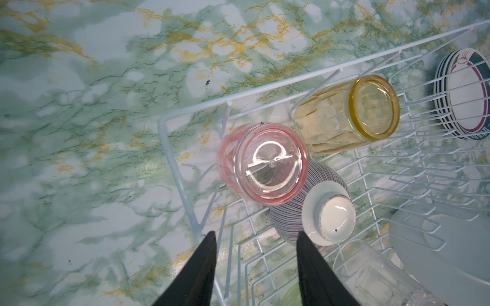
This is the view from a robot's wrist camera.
Suppose the picture is rotated 270 degrees counterclockwise. Is the plate at (453, 271) then in the bottom or top half?
Bottom.
Would turning the camera to the left make the dish rack at (422, 166) drift toward the edge of the frame?
Yes.
If the wrist turned the camera toward the dish rack at (422, 166), would it be turning right or left?
Right.
Suppose the plate at (453, 271) and a cup placed at the exact middle of the image trade positions. Which way does the cup travel, left or right?
Right.
